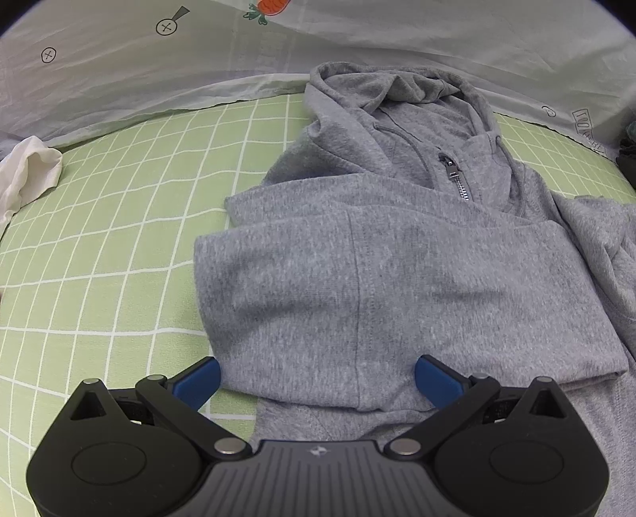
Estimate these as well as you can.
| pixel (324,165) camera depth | 18.8 centimetres |
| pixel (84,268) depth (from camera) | 18.6 centimetres |
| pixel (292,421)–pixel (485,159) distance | 24.7 centimetres |
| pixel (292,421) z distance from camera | 12.7 centimetres |
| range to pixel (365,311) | 14.0 centimetres |
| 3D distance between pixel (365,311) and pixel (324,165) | 10.7 centimetres |
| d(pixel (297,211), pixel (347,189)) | 3.4 centimetres |
